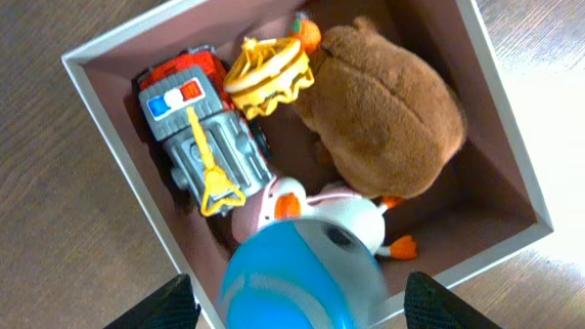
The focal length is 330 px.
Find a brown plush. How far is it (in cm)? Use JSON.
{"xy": [378, 106], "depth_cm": 16.7}
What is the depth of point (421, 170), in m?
0.181
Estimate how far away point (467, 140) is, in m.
0.222
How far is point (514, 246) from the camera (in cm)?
18.4
